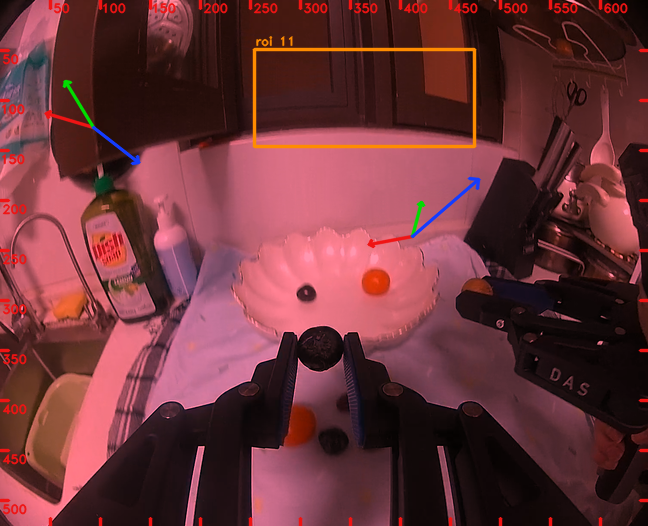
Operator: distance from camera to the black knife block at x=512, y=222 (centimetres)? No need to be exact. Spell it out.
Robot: Forty centimetres
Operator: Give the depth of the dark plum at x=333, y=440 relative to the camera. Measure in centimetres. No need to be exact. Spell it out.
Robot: Twenty centimetres
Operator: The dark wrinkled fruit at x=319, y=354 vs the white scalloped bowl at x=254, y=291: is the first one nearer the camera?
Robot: Yes
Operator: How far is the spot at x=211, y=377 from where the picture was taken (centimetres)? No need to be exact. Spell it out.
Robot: Twenty-eight centimetres
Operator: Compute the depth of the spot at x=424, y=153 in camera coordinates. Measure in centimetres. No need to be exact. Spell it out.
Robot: Forty-six centimetres
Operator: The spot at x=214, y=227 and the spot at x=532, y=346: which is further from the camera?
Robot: The spot at x=214, y=227
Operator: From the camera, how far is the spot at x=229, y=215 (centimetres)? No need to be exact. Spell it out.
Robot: Forty-four centimetres
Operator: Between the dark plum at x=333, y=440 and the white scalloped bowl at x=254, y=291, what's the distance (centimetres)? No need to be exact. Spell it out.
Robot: Twenty-four centimetres
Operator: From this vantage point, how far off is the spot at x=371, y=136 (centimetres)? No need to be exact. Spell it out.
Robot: Forty-three centimetres
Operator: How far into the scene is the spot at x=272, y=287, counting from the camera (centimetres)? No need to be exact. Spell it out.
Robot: Forty-one centimetres
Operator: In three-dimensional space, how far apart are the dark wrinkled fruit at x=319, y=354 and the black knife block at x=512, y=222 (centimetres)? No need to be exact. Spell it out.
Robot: Forty-seven centimetres
